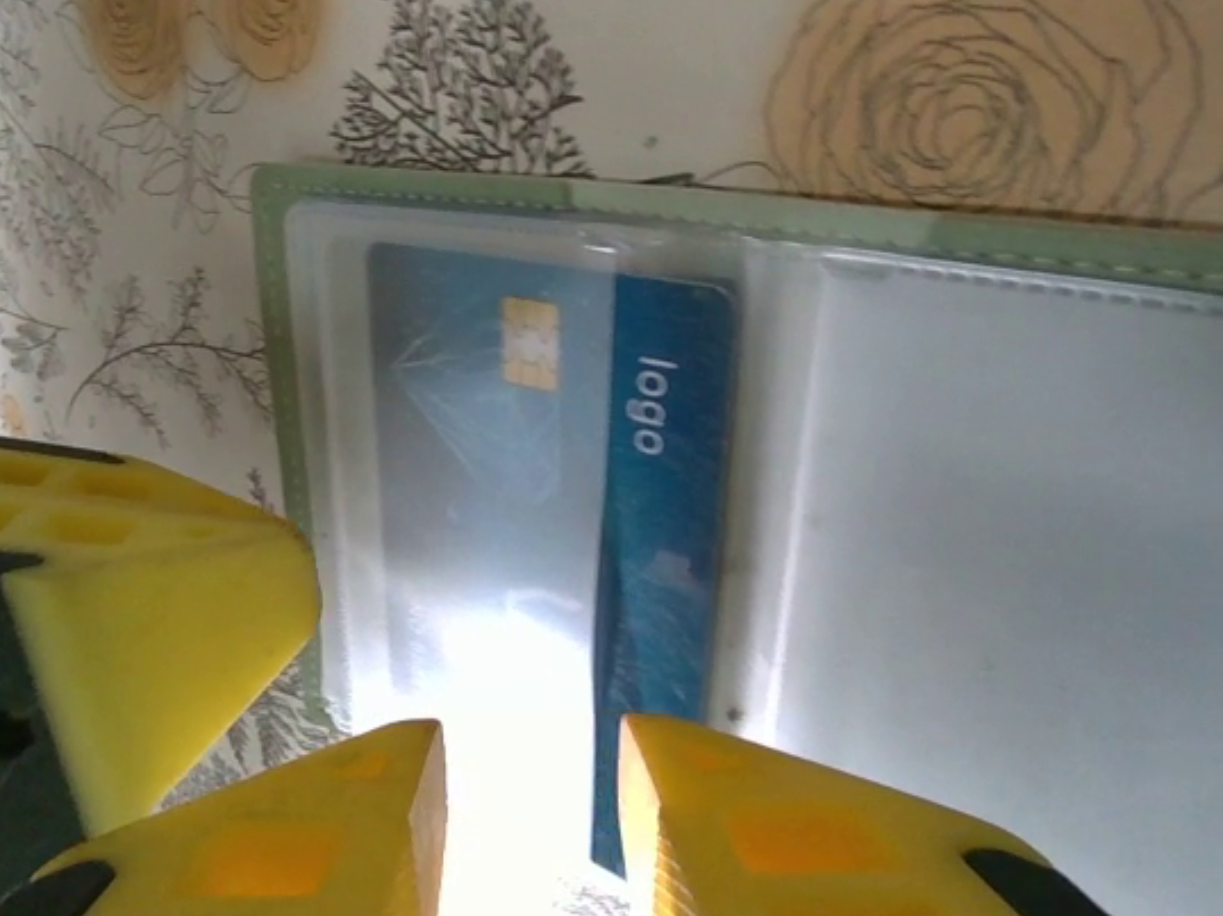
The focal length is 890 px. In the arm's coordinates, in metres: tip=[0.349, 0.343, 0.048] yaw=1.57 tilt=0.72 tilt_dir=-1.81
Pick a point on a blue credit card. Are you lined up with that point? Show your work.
Blue credit card: pixel (676, 330)
Spot straight below the gripper: (663, 659)
Gap right in the image: about 0.002 m
Gap up in the image: about 0.042 m
Image right, in the arm's axes = (cos(yaw), sin(yaw)) = (cos(1.57), sin(1.57)) = (0.001, 1.000)
Image up, in the arm's axes = (-sin(yaw), cos(yaw)) = (-1.000, 0.001)
Move = gap right * image right + gap up * image up = 0.002 * (0.001, 1.000) + 0.042 * (-1.000, 0.001) = (-0.042, 0.002) m
Target = tip + move = (0.349, 0.343) + (-0.042, 0.002) = (0.307, 0.345) m
Length of the move = sqrt((-0.042)^2 + 0.002^2) = 0.042 m
Lined up (within 0.02 m)? 0.042 >= 0.02, so no
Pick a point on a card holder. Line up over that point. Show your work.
Card holder: pixel (978, 512)
Spot straight below the gripper: (663, 659)
Gap right in the image: about 0.034 m
Gap up in the image: about 0.028 m
Image right, in the arm's axes = (cos(yaw), sin(yaw)) = (cos(1.57), sin(1.57)) = (0.001, 1.000)
Image up, in the arm's axes = (-sin(yaw), cos(yaw)) = (-1.000, 0.001)
Move = gap right * image right + gap up * image up = 0.034 * (0.001, 1.000) + 0.028 * (-1.000, 0.001) = (-0.028, 0.034) m
Target = tip + move = (0.349, 0.343) + (-0.028, 0.034) = (0.321, 0.377) m
Length of the move = sqrt((-0.028)^2 + 0.034^2) = 0.044 m
Lined up to begin with (within 0.02 m)? 0.044 >= 0.02, so no
